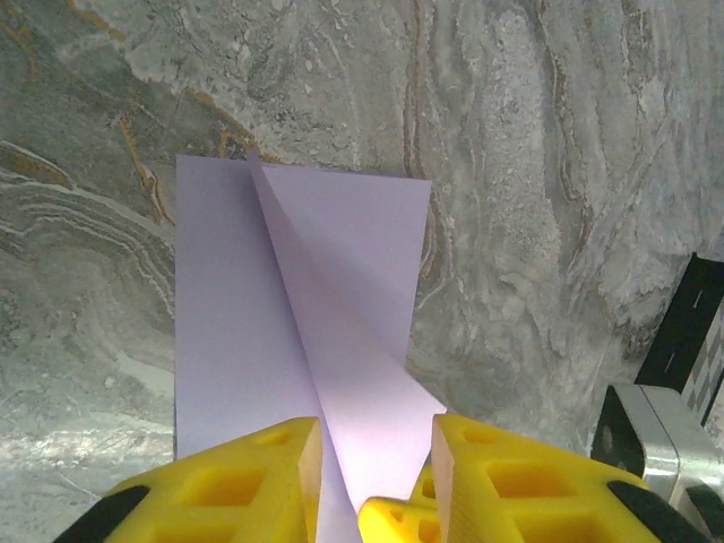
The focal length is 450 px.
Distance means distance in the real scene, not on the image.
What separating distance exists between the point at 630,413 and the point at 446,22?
0.158m

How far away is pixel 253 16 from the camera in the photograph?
122 millimetres

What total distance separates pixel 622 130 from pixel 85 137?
317 millimetres

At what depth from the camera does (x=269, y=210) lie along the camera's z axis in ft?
0.436

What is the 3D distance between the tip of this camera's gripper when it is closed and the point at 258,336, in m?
0.061

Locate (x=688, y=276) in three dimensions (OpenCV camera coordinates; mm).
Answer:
(351, 5, 481)

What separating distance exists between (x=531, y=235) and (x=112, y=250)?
208 mm

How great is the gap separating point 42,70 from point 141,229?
4.0cm

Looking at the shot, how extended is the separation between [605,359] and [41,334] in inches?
15.60

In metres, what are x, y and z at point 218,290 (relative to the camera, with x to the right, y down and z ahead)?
(-0.044, 0.005, 0.131)

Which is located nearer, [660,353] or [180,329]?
[180,329]

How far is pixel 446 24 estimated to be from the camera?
17.0 cm

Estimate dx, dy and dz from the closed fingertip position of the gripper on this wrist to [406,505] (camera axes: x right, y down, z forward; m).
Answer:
(0.014, 0.057, 0.082)

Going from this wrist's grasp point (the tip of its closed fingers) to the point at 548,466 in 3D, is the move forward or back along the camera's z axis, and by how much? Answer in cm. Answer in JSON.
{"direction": "back", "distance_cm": 2.4}

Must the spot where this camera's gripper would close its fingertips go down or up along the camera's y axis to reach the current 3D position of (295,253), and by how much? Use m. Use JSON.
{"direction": "up", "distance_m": 0.041}

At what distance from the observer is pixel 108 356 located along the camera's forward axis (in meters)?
0.117

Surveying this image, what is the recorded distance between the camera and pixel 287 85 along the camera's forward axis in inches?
5.25

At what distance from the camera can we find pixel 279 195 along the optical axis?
5.32 inches

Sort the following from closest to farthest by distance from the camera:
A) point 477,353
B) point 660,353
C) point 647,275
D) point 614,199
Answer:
point 477,353 → point 614,199 → point 647,275 → point 660,353

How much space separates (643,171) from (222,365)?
34.5 centimetres

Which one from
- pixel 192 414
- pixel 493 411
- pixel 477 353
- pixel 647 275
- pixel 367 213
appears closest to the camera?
pixel 192 414

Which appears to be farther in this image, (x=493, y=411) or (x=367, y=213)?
(x=493, y=411)

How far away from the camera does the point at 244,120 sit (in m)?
0.127

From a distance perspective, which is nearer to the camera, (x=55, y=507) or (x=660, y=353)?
(x=55, y=507)

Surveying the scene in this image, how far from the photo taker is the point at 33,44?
94 millimetres

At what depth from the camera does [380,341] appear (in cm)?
18.3

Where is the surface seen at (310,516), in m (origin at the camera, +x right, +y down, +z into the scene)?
(-0.010, 0.044, 0.080)
